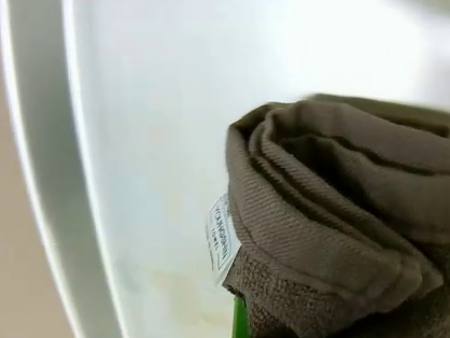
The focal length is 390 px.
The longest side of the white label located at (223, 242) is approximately 23 millimetres.
